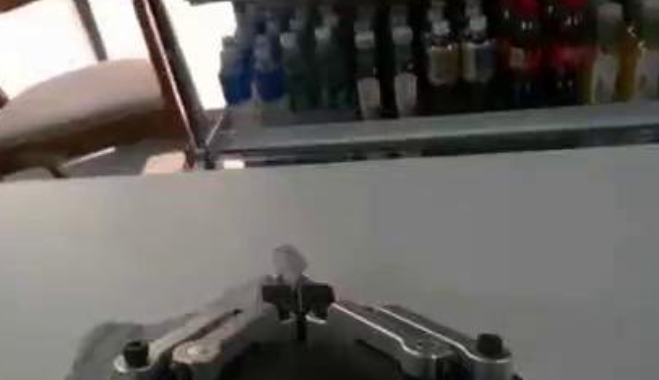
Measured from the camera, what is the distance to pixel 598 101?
1065mm

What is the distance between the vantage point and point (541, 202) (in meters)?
0.302

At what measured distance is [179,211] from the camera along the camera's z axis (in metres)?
0.344

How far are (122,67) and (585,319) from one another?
136.8cm

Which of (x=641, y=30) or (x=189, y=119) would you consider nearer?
(x=641, y=30)

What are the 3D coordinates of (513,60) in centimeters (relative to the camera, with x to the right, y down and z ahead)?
(34.2, -24.2, 103.6)

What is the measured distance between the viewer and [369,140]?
3.627 ft

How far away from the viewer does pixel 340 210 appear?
0.320 metres

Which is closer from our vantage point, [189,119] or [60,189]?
[60,189]

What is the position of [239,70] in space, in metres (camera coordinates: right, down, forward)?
(-0.197, -0.258, 1.148)

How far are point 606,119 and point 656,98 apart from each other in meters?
0.107

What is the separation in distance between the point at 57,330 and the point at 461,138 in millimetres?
913

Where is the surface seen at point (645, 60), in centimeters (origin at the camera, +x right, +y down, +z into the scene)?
(56.5, -23.3, 101.2)

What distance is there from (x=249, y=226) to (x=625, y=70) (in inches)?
37.59

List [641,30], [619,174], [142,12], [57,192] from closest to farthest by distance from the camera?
[619,174] → [57,192] → [641,30] → [142,12]

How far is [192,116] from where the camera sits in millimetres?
1246

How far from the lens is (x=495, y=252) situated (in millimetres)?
278

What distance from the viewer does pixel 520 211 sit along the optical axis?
29.8 centimetres

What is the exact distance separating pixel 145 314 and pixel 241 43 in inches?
39.54

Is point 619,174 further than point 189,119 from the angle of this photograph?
No

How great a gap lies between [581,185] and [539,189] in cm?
2.2

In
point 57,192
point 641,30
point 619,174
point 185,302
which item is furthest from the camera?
point 641,30

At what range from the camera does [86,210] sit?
36.3 cm
